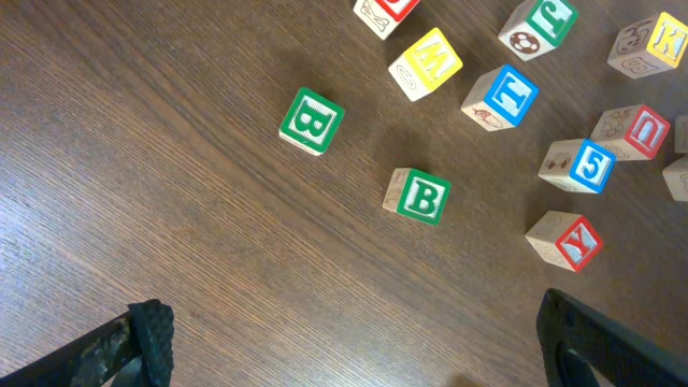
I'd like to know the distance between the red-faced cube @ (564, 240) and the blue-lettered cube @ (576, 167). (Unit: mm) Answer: 51
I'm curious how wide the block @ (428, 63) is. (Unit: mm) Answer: 39
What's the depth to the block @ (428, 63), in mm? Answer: 216
